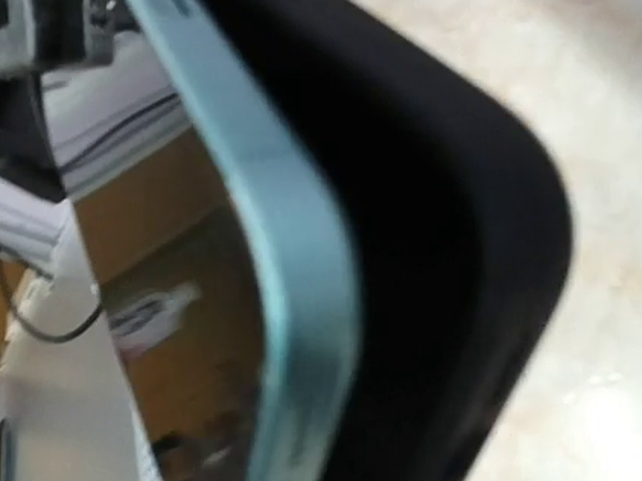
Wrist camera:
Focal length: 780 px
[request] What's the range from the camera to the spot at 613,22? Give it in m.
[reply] 0.250 m
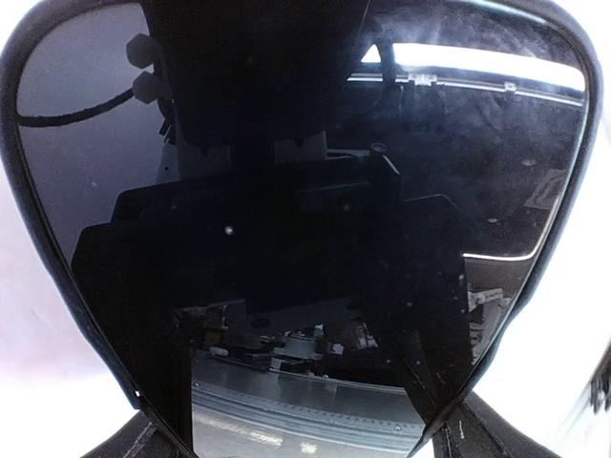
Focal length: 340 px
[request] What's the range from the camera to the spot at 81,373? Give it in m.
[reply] 0.122 m
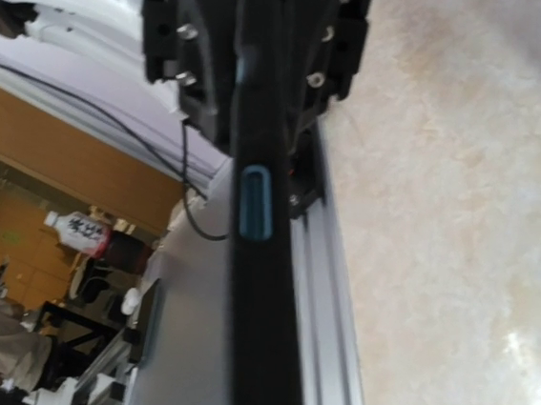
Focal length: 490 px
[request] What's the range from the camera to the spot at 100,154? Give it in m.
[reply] 1.647 m
